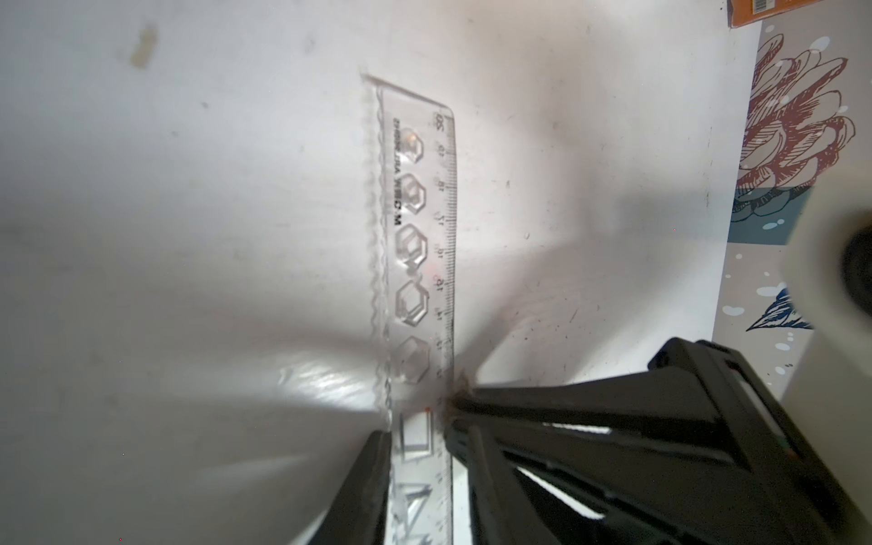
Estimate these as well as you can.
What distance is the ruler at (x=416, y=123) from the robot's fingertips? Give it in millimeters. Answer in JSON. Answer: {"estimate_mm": 89}
